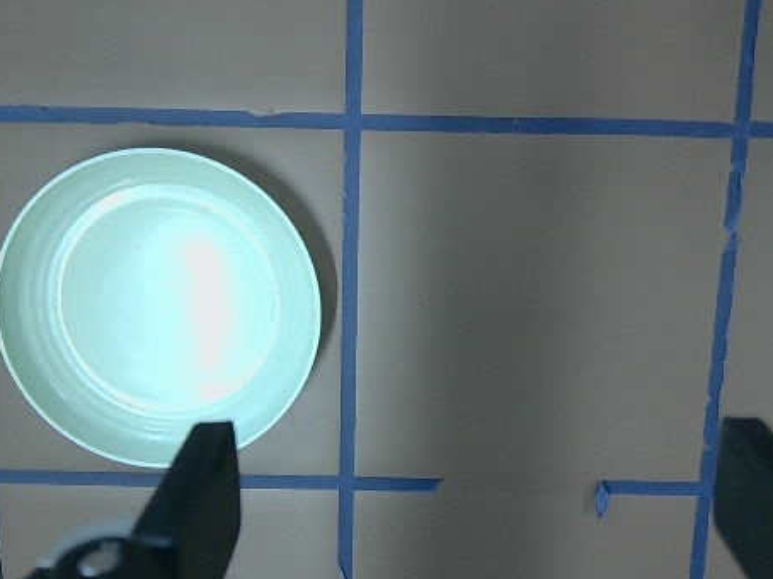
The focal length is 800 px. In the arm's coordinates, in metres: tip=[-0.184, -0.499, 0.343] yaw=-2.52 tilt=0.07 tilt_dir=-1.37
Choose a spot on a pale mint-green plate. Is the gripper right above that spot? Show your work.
Pale mint-green plate: at (157, 302)
Where the gripper would land: (432, 234)
Gap right in the picture ≈ -0.173 m
Gap up in the picture ≈ -0.041 m
Picture right, in the arm's axes = (cos(yaw), sin(yaw)) = (cos(-2.52), sin(-2.52)) = (-0.813, -0.582)
Picture up, in the arm's axes = (-sin(yaw), cos(yaw)) = (0.582, -0.813)
Move = gap right × picture right + gap up × picture up = -0.173 × (-0.813, -0.582) + (-0.041) × (0.582, -0.813) = (0.117, 0.134) m
Target = tip + move = (-0.184, -0.499) + (0.117, 0.134) = (-0.067, -0.365) m
Length of the move = √(0.117² + 0.134²) = 0.178 m
Lined up (within 0.02 m)? 0.178 ≥ 0.02, so no
